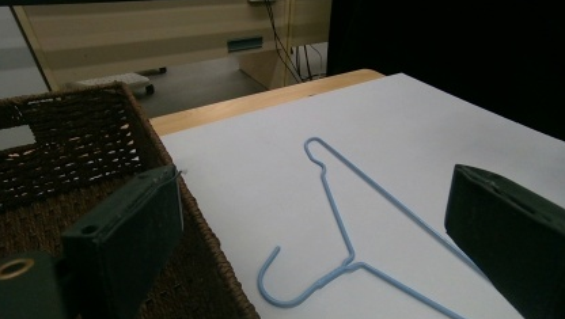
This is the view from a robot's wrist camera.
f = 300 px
Question: what is distance between the spot at pixel (x=250, y=122) and the basket at pixel (x=76, y=154)
Use centimetres.
Answer: 24.9

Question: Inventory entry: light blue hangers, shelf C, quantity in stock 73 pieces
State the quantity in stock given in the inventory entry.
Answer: The quantity in stock is 73 pieces.

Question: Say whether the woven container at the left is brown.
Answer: Yes, it is brown

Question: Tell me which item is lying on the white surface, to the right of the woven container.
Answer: A light blue hanger is lying on the white surface to the right of the woven container.

Question: Find the distance between the spot at pixel (x=250, y=122) and the camera. Use centimetres.
Answer: 49.4

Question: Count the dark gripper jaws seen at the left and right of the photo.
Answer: Two jaws

